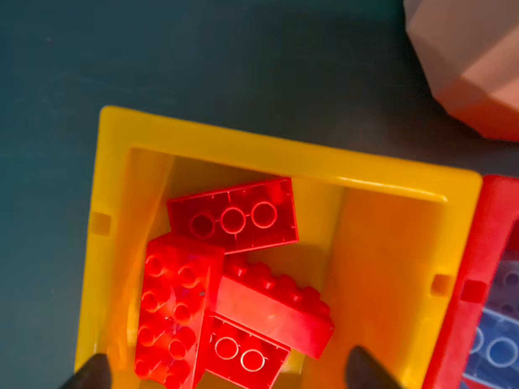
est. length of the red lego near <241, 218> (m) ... 0.064
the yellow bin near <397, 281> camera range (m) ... 0.107
